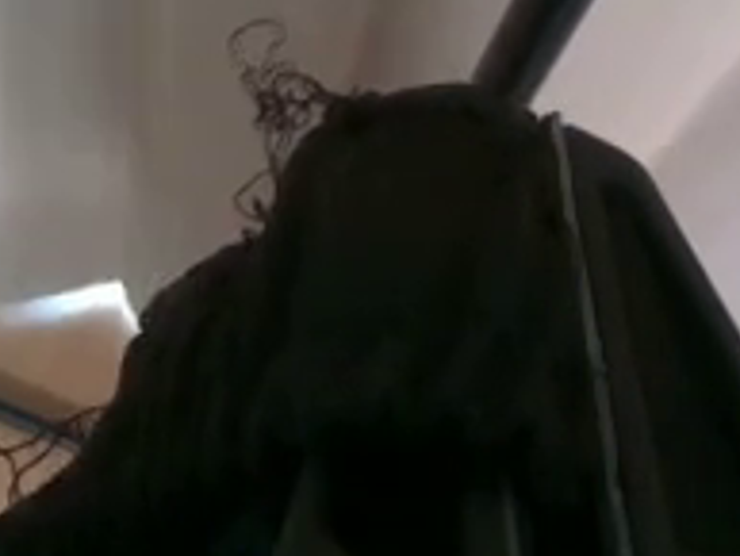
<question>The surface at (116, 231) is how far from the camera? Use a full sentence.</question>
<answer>Looking through the camera, the surface at (116, 231) is about 1.150 m away.</answer>
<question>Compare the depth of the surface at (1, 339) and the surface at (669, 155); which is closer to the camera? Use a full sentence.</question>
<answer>The nearer to the camera, of the surface at (1, 339) and the surface at (669, 155), is the surface at (669, 155).</answer>
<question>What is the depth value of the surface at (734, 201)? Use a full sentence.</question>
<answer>As far as I can tell, the surface at (734, 201) is 0.705 m from the camera.</answer>
